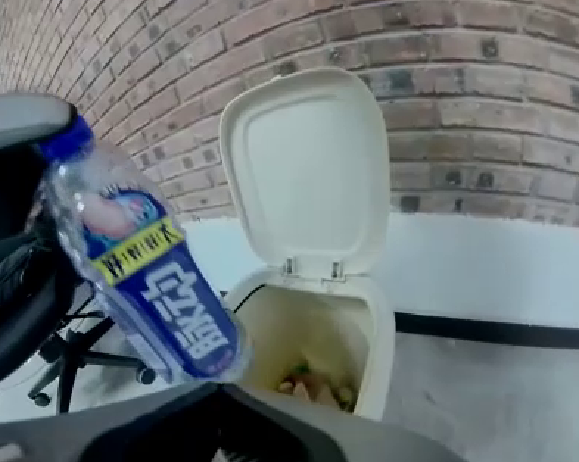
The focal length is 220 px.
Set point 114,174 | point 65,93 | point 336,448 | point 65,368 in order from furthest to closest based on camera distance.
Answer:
point 65,93 > point 65,368 > point 114,174 > point 336,448

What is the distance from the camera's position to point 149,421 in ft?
0.138

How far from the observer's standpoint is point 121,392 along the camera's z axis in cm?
47.9

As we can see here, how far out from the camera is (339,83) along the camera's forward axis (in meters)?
0.208

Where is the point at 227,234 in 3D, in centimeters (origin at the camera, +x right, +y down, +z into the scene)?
(-19.5, 0.9, 69.6)

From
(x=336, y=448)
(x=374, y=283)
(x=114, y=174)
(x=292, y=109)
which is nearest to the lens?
(x=336, y=448)

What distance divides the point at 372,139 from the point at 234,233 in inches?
21.01

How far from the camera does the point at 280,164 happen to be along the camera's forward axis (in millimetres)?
272

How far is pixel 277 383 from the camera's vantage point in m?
0.414

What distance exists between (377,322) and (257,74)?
501 mm

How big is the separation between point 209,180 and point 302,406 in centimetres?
62.9

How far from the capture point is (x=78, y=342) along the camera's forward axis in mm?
513

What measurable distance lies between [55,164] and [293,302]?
357 mm

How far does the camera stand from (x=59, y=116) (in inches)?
3.37

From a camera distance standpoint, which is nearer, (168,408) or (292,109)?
(168,408)

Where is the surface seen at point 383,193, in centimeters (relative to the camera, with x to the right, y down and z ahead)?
(9.9, -4.0, 24.1)

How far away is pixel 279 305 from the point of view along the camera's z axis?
0.366 meters

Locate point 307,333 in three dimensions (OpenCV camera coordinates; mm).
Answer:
(40, 189, 396)

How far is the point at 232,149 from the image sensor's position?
0.900 ft

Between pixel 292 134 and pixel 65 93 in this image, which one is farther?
pixel 65 93

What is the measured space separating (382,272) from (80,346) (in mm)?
1060

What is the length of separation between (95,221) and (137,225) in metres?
0.024
